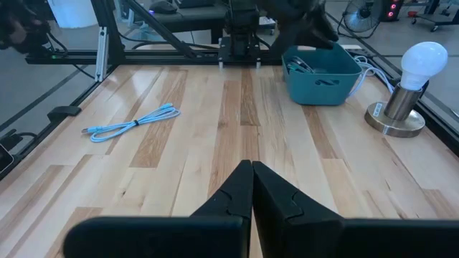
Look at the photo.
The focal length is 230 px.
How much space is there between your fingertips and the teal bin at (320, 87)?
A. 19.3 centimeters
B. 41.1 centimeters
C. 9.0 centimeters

B

